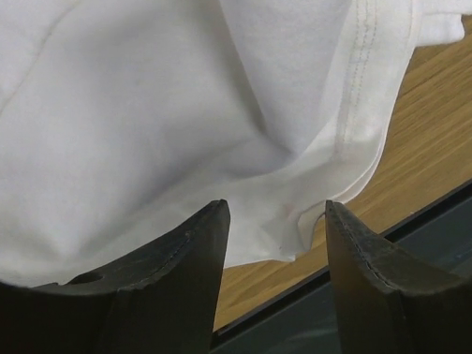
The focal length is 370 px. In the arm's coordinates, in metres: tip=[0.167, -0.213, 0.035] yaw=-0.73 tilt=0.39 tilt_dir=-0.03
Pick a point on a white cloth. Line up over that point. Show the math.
White cloth: at (172, 73)
Where the gripper would land: (267, 185)
Error right in the picture ≈ -0.029 m
Error up in the picture ≈ 0.060 m
Picture right, in the arm's axes = (cos(yaw), sin(yaw)) = (cos(-0.73), sin(-0.73)) = (0.745, -0.667)
Picture up, in the arm's axes = (-sin(yaw), cos(yaw)) = (0.667, 0.745)
Move = error right * picture right + error up * picture up = -0.029 * (0.745, -0.667) + 0.060 * (0.667, 0.745) = (0.018, 0.064) m
Goal = tip + move = (0.167, -0.213) + (0.018, 0.064) = (0.185, -0.149) m
Length of the move = sqrt(0.018^2 + 0.064^2) = 0.066 m
Lined up before moving (within 0.02 m)? 0.066 >= 0.02, so no
